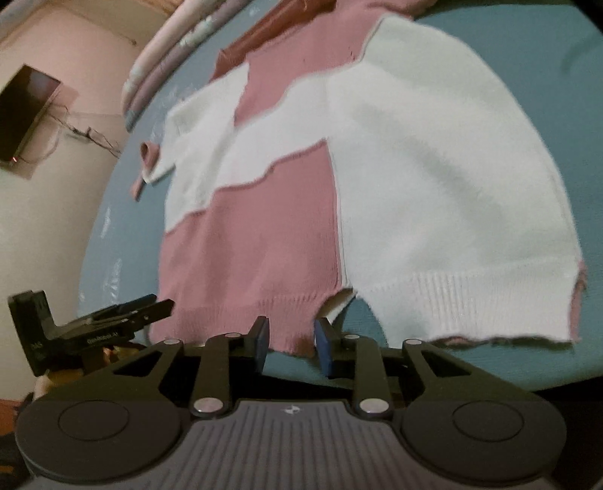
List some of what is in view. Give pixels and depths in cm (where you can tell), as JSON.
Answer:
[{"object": "sweater", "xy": [414, 158], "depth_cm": 15.6}, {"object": "dark wall-mounted screen", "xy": [26, 112]}]

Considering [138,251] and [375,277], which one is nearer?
[375,277]

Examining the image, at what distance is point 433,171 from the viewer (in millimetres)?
146

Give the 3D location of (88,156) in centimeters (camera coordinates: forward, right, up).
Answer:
(145.6, -139.2, 69.3)

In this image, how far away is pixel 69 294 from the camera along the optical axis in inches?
51.79

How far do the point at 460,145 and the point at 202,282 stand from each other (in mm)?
249

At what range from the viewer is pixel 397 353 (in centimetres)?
9.1

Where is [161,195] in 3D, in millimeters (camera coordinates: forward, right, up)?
(455, -234, 112)

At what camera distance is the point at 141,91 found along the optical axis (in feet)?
3.46

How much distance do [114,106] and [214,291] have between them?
2195 mm

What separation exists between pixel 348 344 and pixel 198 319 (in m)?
0.20

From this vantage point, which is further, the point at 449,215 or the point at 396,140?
the point at 396,140

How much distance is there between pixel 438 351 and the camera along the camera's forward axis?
83mm

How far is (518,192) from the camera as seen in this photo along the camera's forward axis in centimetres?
11.1

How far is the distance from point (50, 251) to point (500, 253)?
1.95 m

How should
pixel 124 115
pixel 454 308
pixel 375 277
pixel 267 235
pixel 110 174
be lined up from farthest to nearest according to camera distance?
pixel 110 174 → pixel 124 115 → pixel 267 235 → pixel 375 277 → pixel 454 308

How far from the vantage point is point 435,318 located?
13.3 centimetres

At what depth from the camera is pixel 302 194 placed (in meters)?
0.21
